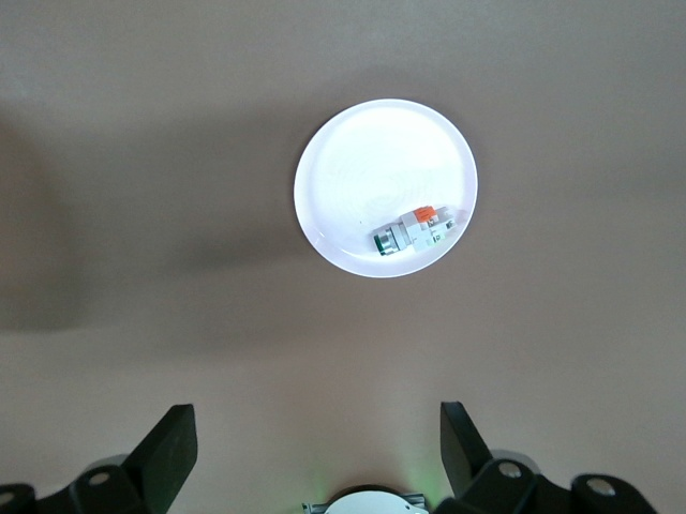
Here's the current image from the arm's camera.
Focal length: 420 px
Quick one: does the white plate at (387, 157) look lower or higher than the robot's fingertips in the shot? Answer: In the shot, the white plate at (387, 157) appears higher than the robot's fingertips.
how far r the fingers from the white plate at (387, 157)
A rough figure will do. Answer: It measures 30 centimetres.
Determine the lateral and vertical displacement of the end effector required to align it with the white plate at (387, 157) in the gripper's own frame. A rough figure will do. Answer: Go 6 centimetres right and 13 centimetres up.
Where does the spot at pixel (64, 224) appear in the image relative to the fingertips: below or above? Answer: The spot at pixel (64, 224) appears above the fingertips in the image.
